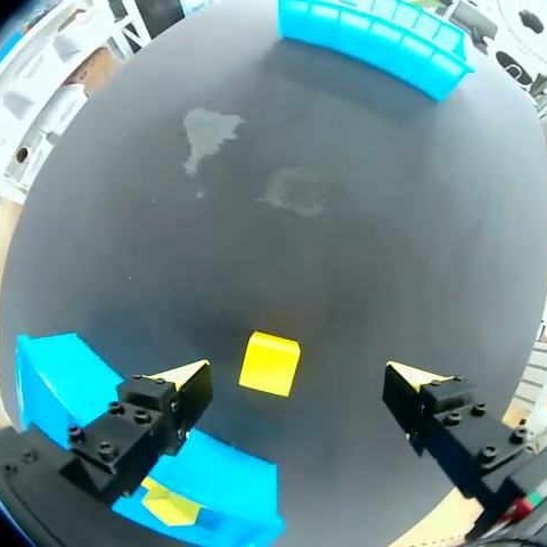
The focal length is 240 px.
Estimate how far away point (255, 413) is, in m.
0.156
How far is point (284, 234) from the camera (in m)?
0.166
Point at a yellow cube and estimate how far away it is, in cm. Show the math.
Location: (271, 356)
Endpoints: (245, 357), (295, 370)
Size in the image = sqrt((295 - 245)**2 + (370 - 357)**2) = 52 px
Actual size ~ 3.0 cm
Distance from the camera = focal length * actual size / size in the image = 240 * 3.0 / 52 = 13.8 cm
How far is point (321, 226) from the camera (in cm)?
16.8
